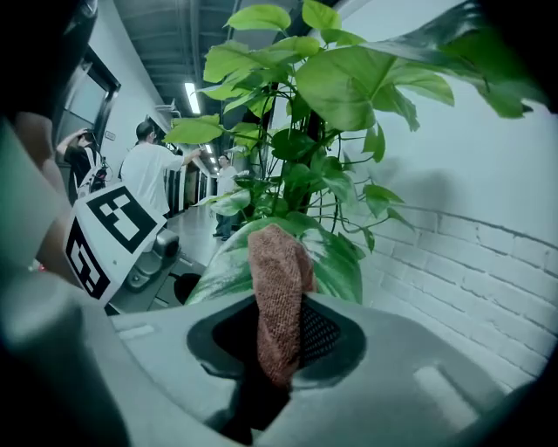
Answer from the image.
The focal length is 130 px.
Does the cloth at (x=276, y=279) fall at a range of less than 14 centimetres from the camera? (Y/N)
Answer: Y.
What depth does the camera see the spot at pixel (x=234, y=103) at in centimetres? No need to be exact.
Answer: Around 31 centimetres.
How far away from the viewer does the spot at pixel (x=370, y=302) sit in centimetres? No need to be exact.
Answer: Around 44 centimetres.
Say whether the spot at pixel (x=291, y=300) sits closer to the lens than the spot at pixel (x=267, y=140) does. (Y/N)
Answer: Y.
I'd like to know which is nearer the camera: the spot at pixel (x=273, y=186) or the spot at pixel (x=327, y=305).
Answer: The spot at pixel (x=327, y=305).
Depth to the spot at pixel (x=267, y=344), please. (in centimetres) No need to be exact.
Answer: Around 7 centimetres.
